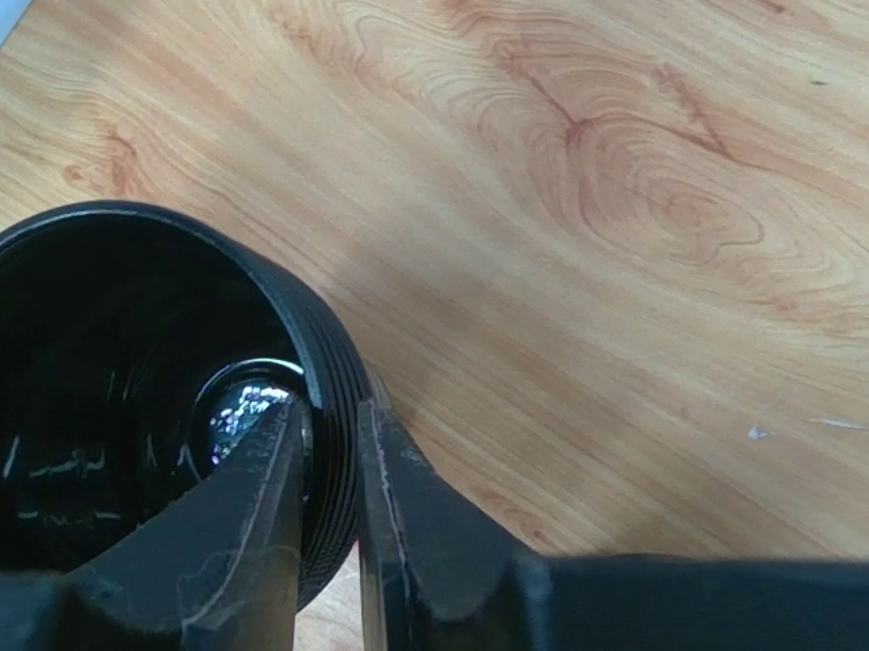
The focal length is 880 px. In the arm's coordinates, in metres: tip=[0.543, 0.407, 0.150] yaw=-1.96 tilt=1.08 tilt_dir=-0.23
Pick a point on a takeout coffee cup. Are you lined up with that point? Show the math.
Takeout coffee cup: pixel (114, 334)
Going straight down, the gripper lands at: (325, 427)
Offset right in the picture ≈ -0.063 m
Offset up in the picture ≈ 0.025 m
Picture right, in the arm's axes = (cos(yaw), sin(yaw)) = (cos(-1.96), sin(-1.96)) = (-0.379, -0.925)
Picture up, in the arm's axes = (-sin(yaw), cos(yaw)) = (0.925, -0.379)
Move = offset right × picture right + offset up × picture up = -0.063 × (-0.379, -0.925) + 0.025 × (0.925, -0.379) = (0.047, 0.049) m
New position = tip + move = (0.543, 0.407) + (0.047, 0.049) = (0.590, 0.456) m
Distance to move = √(0.047² + 0.049²) = 0.068 m
Lined up (within 0.02 m)? 0.068 ≥ 0.02, so no
